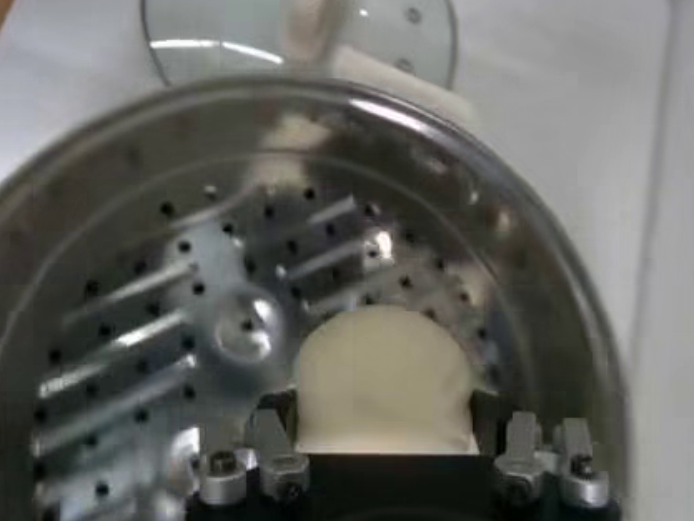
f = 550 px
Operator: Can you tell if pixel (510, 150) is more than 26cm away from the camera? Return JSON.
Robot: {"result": true}
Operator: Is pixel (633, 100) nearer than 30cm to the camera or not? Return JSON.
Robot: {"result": false}
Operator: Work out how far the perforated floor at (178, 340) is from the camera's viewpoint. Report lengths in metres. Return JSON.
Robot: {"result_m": 0.281}
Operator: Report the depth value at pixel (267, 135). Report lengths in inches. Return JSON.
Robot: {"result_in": 11.1}
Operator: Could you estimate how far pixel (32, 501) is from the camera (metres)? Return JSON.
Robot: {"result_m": 0.251}
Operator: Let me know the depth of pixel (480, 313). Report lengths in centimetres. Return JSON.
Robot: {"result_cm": 31.0}
